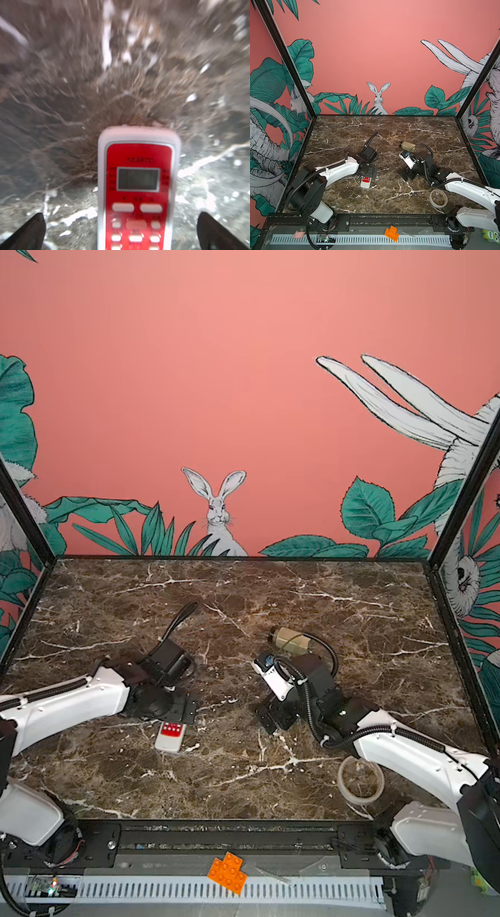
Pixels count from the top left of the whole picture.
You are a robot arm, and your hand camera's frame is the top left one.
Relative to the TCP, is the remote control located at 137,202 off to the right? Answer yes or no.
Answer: yes
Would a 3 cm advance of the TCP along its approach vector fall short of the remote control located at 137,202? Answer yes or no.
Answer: no
